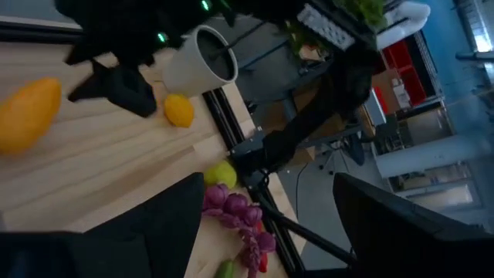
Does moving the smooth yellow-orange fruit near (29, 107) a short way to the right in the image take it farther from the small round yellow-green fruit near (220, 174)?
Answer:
No.
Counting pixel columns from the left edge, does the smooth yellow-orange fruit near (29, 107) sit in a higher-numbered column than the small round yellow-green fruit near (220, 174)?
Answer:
No.
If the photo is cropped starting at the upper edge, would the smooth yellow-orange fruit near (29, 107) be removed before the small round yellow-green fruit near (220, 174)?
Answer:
Yes.
